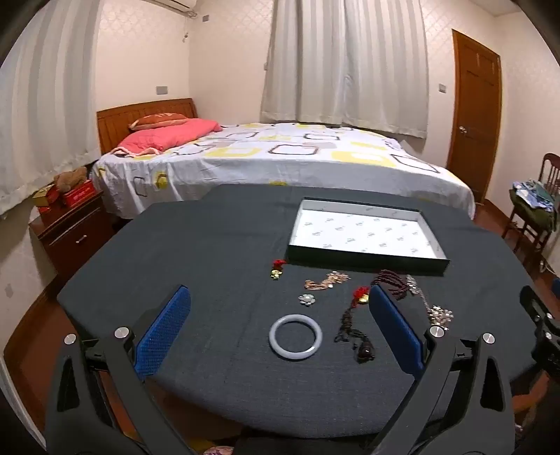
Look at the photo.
Q1. The surface at (284, 60) nearer to the lens than the surface at (233, 228)? Yes or no?
A1. No

Q2. Is the surface at (406, 74) nearer to the camera than the surface at (359, 309), or the other way round?
A2. The surface at (359, 309)

Q3. How far from the camera would you say the surface at (312, 66) is?
A3. Roughly 1.59 meters

Q4. Measure the straight-line distance from the surface at (284, 60) to the surface at (312, 66).
A4. Roughly 0.28 meters

